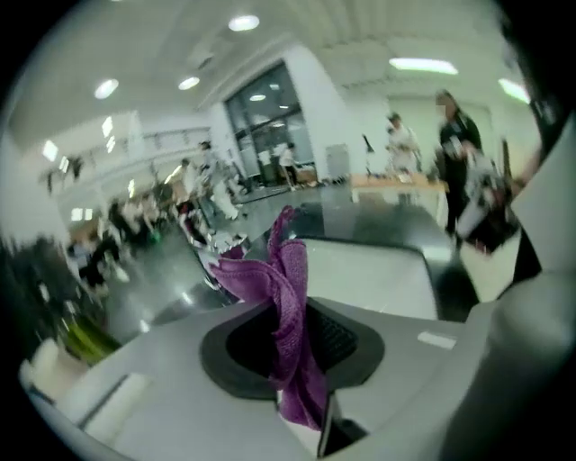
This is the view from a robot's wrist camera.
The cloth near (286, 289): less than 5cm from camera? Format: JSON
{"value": false}
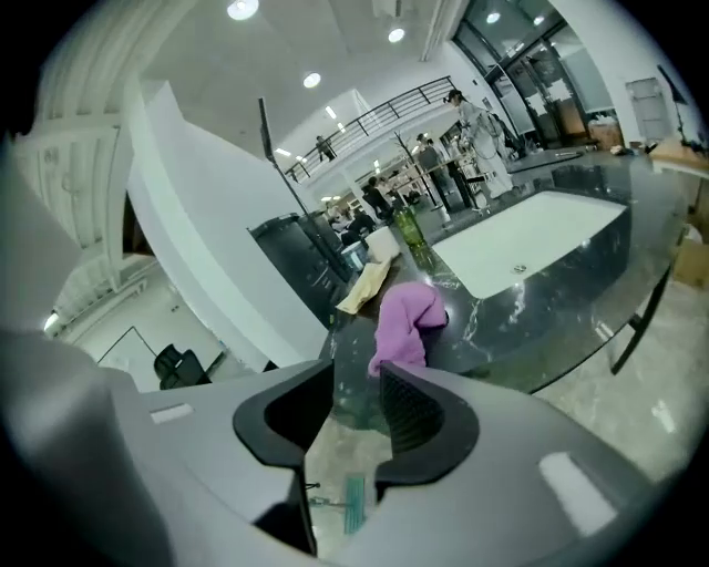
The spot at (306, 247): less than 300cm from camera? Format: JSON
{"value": true}
